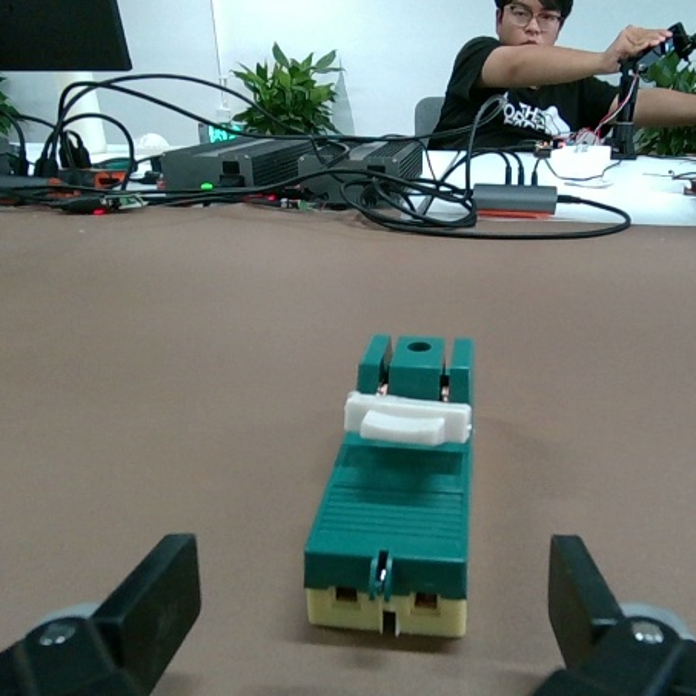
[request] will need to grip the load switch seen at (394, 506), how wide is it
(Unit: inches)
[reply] 1.7 inches.
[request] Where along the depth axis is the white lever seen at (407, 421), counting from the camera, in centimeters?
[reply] 17.4 centimeters.
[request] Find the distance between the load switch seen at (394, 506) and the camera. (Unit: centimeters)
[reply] 16.9 centimeters.
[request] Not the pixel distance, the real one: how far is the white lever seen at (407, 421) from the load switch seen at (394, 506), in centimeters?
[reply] 2.4 centimeters.
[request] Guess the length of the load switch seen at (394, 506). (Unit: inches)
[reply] 3.8 inches.
